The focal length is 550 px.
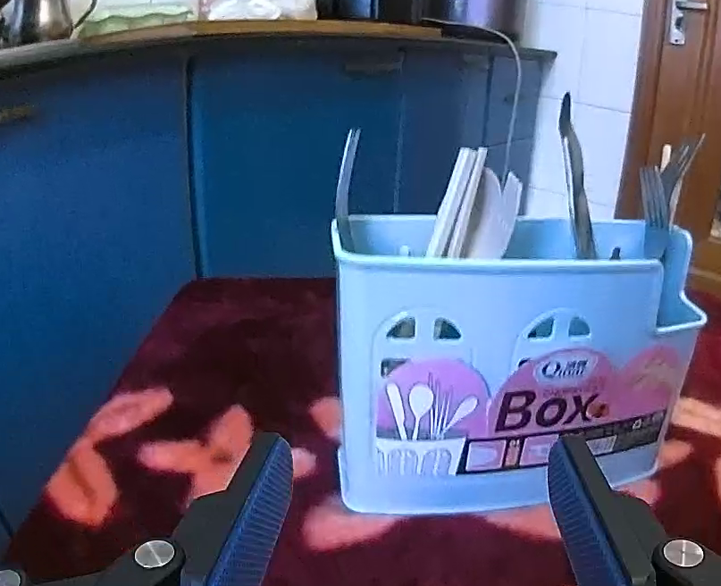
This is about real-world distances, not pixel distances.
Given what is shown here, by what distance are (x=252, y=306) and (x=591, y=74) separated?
1.39 m

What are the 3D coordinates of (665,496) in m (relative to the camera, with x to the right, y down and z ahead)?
(0.168, 0.115, 0.260)

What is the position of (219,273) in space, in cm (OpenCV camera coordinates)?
(-19.9, -2.7, 76.0)

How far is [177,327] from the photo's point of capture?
451 mm

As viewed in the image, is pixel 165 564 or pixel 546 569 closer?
pixel 165 564

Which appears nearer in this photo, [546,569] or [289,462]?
[289,462]

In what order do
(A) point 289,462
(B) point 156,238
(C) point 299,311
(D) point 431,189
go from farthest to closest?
(D) point 431,189 → (B) point 156,238 → (C) point 299,311 → (A) point 289,462

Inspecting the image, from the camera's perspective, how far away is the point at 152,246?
0.65 meters

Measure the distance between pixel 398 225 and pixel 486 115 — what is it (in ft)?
3.70

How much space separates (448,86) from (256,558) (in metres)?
1.14

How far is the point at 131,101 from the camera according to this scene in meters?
0.56

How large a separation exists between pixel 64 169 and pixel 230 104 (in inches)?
9.64

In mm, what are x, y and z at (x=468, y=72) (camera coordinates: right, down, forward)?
(233, -495, 1152)

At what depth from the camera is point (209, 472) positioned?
0.29 m

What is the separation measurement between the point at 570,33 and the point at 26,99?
4.860ft

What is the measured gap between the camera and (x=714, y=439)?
303 mm

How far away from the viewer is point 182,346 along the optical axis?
1.384 feet

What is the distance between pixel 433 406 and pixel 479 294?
0.06 metres

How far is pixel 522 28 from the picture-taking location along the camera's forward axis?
1.40 meters

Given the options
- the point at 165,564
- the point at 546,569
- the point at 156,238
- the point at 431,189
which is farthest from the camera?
the point at 431,189

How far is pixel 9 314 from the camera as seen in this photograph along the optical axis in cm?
51.1

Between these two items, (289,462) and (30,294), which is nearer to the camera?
(289,462)

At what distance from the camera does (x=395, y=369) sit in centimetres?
23.6
